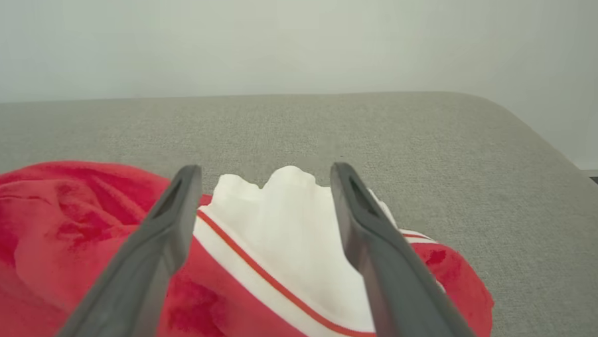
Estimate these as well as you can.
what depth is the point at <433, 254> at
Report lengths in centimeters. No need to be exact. about 21 cm
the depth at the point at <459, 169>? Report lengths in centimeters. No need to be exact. about 33 cm
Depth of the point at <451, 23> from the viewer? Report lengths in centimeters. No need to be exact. about 58 cm
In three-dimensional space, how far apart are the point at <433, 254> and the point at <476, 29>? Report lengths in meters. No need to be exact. about 0.54 m
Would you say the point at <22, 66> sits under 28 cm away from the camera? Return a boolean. false
